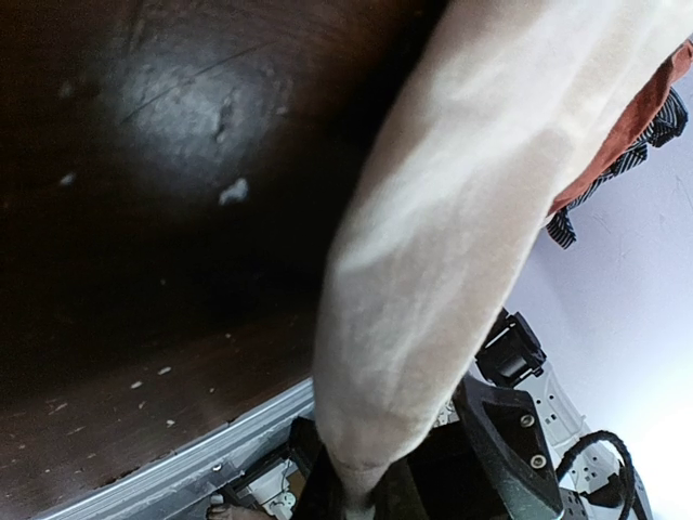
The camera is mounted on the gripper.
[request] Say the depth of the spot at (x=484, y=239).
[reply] ~0.065 m
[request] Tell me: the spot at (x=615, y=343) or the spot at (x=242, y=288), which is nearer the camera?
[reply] The spot at (x=242, y=288)
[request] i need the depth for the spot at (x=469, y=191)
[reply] ~0.062 m
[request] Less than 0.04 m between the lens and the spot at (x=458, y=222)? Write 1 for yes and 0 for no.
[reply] 0
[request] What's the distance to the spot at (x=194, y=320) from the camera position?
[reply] ~0.070 m
